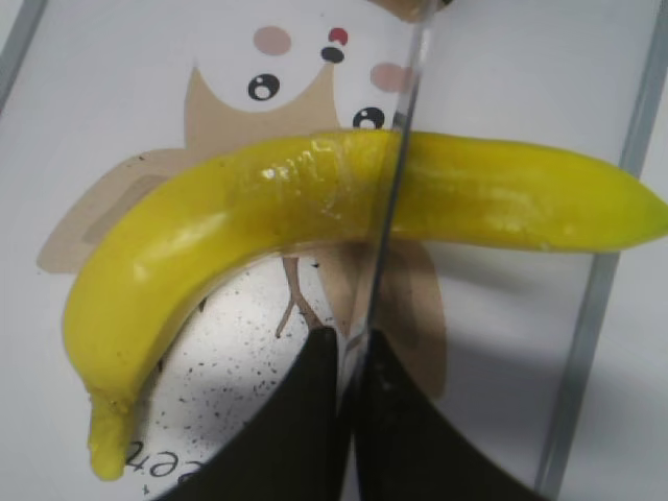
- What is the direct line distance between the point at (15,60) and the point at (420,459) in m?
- A string stretched from the point at (15,60) to the point at (420,459) would measure 0.174m.
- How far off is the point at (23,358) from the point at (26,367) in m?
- The point at (26,367) and the point at (23,358) are 0.003m apart.
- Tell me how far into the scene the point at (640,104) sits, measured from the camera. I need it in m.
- The camera sees the point at (640,104) at a depth of 0.173m.
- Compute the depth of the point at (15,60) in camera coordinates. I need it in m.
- The image puts the point at (15,60) at a depth of 0.167m.
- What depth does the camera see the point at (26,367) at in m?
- The point at (26,367) is at a depth of 0.160m.
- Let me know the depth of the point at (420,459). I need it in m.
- Seen from the camera, the point at (420,459) lies at a depth of 0.070m.
